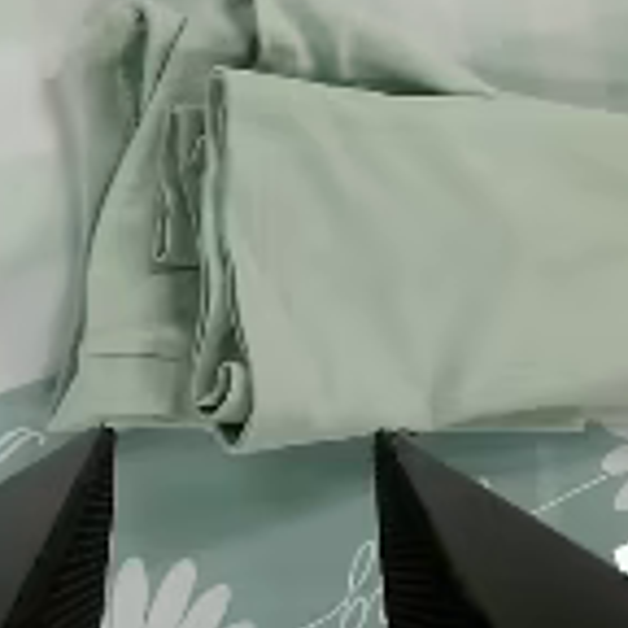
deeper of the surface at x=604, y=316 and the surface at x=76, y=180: The surface at x=604, y=316.
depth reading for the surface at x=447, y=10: 0.453 meters.
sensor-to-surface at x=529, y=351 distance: 0.457 meters.
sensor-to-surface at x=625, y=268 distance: 0.482 meters.
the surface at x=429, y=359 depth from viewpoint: 0.434 meters.
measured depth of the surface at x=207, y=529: 0.401 meters.
